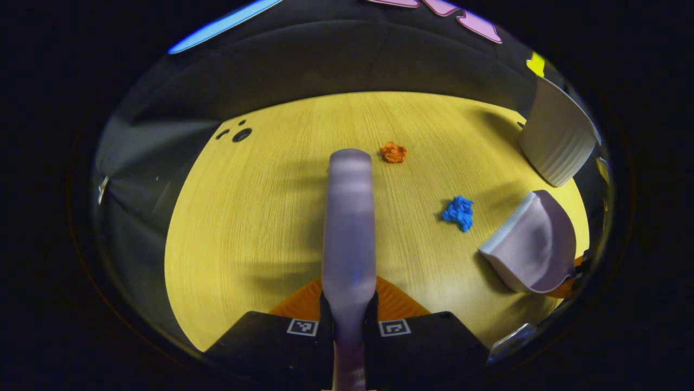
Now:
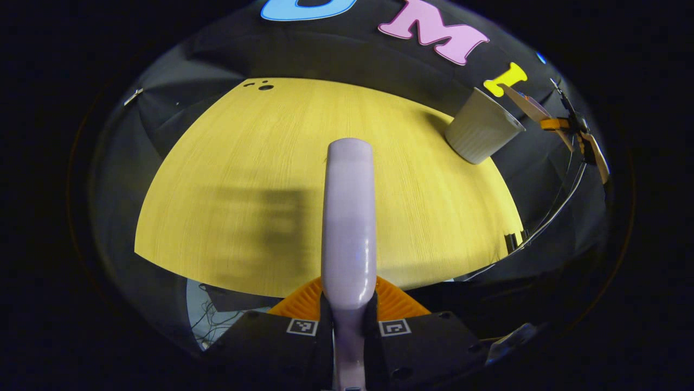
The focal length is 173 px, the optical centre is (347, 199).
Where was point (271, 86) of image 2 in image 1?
[251, 127]
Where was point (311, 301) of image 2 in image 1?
on the gripper
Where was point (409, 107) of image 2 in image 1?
[458, 109]
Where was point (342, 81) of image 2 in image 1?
[352, 90]
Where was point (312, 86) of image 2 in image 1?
[310, 111]
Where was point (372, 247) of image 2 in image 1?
moved
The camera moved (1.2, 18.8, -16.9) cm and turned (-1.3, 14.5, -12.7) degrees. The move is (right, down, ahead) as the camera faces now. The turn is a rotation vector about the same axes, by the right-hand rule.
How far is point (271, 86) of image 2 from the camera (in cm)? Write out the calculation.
In image 1: (251, 127)
Lens distortion: too large to triangulate
Depth ≈ 40.6 cm
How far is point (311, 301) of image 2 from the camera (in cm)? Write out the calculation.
In image 1: it moves with the camera, so can't triangulate
Depth ≈ 9.3 cm
